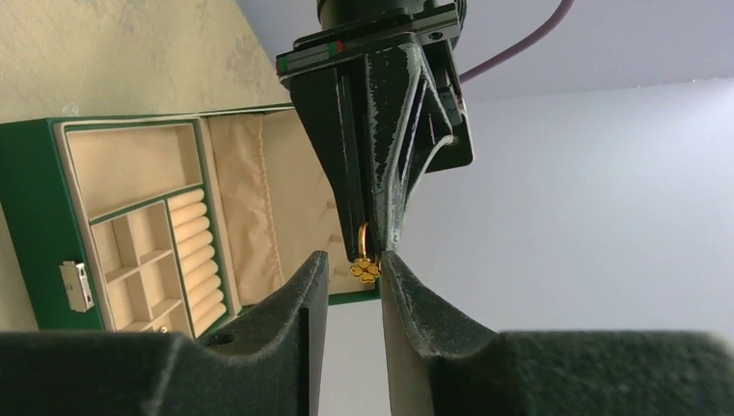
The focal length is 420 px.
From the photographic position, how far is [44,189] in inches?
10.81

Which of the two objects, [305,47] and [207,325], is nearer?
[305,47]

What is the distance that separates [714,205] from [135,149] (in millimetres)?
919

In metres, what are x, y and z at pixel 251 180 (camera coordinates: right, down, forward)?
(-0.127, -0.030, 0.455)

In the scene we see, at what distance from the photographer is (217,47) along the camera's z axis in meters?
0.580

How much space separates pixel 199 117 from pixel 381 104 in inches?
12.69

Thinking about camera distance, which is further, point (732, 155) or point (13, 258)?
point (732, 155)

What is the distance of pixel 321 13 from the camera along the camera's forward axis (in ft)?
0.698

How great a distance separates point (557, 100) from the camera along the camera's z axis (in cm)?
90.6

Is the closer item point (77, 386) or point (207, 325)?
point (77, 386)

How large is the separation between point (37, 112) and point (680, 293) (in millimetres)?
904

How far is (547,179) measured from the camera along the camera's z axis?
0.837 m

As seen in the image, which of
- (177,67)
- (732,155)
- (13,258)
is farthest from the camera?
(732,155)

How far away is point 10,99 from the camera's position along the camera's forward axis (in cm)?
29.5

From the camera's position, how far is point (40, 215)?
11.04 inches

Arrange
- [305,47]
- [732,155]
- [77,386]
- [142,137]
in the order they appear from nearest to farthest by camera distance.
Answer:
[77,386] < [305,47] < [142,137] < [732,155]

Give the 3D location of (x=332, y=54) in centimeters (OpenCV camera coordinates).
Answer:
(-1.4, -6.3, 17.2)

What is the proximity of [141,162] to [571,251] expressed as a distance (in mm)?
712

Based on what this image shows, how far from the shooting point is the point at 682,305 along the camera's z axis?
70.1 centimetres

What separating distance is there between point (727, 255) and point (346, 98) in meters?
0.844

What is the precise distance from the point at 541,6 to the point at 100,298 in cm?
75.8

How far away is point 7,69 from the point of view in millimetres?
294

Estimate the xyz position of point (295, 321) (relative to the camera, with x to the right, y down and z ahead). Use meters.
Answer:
(-0.014, 0.023, 0.083)
